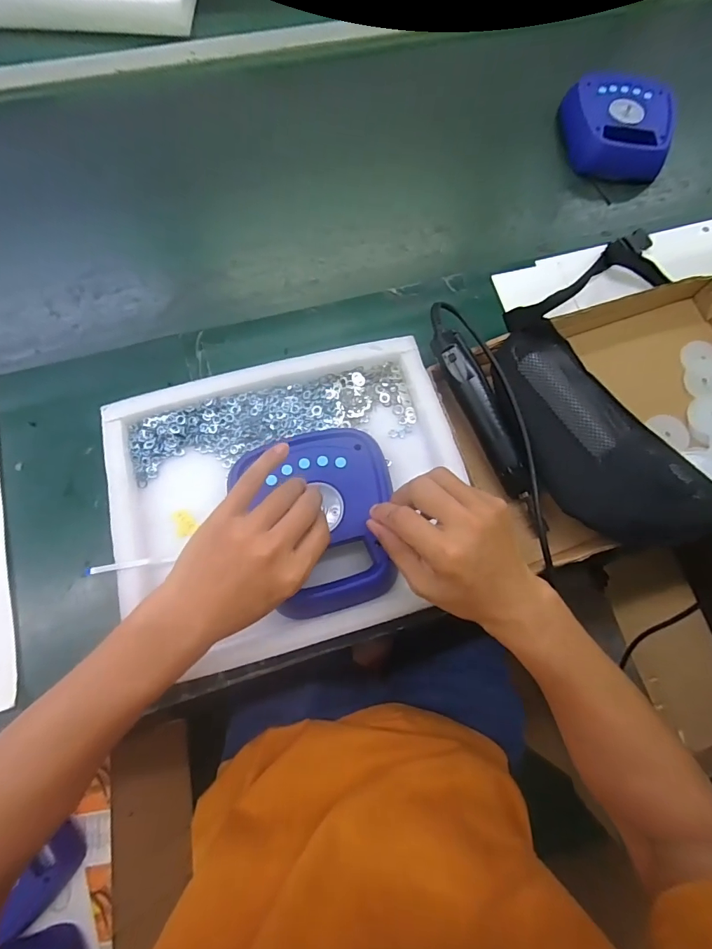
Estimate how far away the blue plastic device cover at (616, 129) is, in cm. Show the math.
Edges: (557, 127), (674, 127)
Real span ≈ 17.9 cm
Span in the image = 674 - 557 = 117 px
Focal length ≈ 430 px
Distance = focal length × real span / span in the image = 430 × 17.9 / 117 = 65.8 cm
